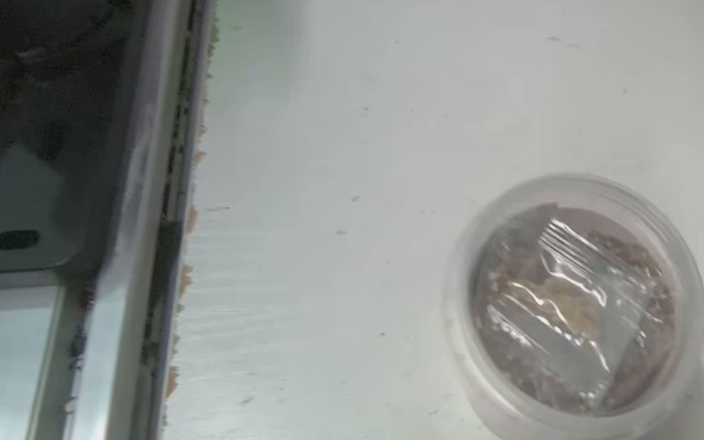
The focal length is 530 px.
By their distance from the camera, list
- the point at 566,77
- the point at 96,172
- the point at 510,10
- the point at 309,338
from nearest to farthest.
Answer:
the point at 309,338 → the point at 96,172 → the point at 566,77 → the point at 510,10

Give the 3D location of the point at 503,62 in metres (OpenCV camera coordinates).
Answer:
(0.071, -0.070, 0.243)

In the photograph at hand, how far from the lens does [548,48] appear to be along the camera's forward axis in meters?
0.246

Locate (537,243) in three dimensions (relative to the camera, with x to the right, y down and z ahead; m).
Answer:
(0.048, 0.006, 0.132)

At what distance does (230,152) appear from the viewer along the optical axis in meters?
0.228

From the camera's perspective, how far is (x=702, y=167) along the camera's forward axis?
207 millimetres

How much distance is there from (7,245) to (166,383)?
0.059 metres

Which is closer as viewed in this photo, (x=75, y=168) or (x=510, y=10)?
(x=75, y=168)

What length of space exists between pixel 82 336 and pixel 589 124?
20.0cm

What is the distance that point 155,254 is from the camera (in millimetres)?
210

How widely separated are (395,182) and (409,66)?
0.058 m

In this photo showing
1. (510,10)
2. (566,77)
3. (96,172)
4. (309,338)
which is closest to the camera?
(309,338)

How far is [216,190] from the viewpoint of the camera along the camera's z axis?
0.724 ft

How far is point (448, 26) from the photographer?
255 mm

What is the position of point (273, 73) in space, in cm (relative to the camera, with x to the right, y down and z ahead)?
(-2.8, -5.6, 24.6)

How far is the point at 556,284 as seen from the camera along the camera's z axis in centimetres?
12.6

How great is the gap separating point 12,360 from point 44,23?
0.323 ft

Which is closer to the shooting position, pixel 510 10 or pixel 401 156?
pixel 401 156

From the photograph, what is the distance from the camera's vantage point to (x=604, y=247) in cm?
12.7

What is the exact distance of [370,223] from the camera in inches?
8.22

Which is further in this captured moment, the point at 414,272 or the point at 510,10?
the point at 510,10

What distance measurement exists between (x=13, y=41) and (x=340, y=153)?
99mm

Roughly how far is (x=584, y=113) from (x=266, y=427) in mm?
174
